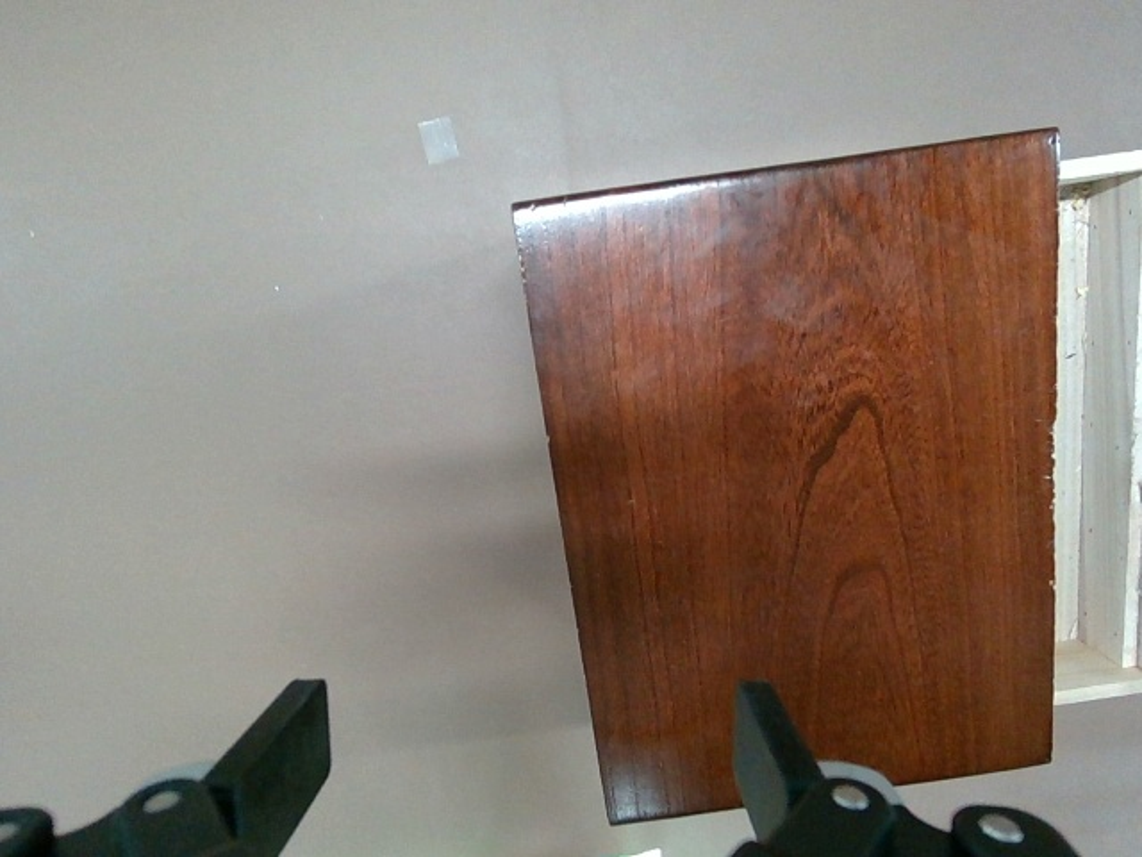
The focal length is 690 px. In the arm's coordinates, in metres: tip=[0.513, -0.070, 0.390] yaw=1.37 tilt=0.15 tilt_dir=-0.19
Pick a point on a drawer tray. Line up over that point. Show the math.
Drawer tray: pixel (1096, 411)
Where the gripper would land: (554, 471)
Error right in the image ≈ 0.334 m
Error up in the image ≈ 0.005 m
Image right, in the arm's axes = (cos(yaw), sin(yaw)) = (cos(1.37), sin(1.37)) = (0.199, 0.980)
Image up, in the arm's axes = (-sin(yaw), cos(yaw)) = (-0.980, 0.199)
Move = error right × image right + error up × image up = 0.334 × (0.199, 0.980) + 0.005 × (-0.980, 0.199) = (0.062, 0.328) m
Target = tip + move = (0.513, -0.070) + (0.062, 0.328) = (0.575, 0.258) m
Distance to move = √(0.062² + 0.328²) = 0.334 m
Lined up to begin with (within 0.02 m)? 0.334 ≥ 0.02, so no
